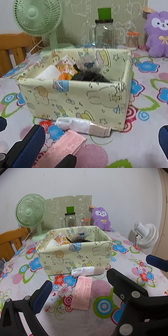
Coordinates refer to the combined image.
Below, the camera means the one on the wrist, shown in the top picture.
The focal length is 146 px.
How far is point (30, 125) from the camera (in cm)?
26.7
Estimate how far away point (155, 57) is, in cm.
52.7
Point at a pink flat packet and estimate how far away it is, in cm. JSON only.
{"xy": [63, 148], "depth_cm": 21.1}
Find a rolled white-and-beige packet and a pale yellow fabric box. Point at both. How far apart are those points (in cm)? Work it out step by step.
Rolled white-and-beige packet: at (83, 126), depth ≈ 22.8 cm
Pale yellow fabric box: at (79, 99), depth ≈ 22.1 cm
Offset in the image plane ≈ 4.5 cm
Depth offset = 22.8 − 22.1 = 0.7 cm
Total distance = √(offset in the image plane² + depth offset²) = √(4.5² + 0.7²) = 4.6 cm
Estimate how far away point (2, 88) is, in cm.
39.9
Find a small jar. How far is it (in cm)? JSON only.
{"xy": [131, 40], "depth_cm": 58.0}
